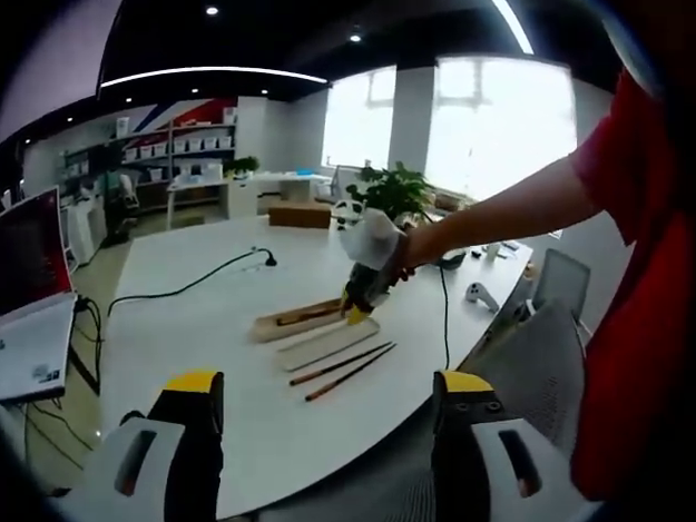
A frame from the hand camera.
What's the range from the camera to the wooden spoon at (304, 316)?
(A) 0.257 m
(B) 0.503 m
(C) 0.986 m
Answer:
B
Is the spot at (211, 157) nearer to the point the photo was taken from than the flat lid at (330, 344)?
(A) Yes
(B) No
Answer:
B
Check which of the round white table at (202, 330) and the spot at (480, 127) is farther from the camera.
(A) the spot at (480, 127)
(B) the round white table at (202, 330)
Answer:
A
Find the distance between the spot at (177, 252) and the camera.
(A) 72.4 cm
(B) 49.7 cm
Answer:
A
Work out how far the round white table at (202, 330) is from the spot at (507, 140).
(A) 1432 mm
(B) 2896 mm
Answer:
B
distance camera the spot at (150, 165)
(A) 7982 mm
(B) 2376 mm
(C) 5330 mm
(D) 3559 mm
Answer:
D
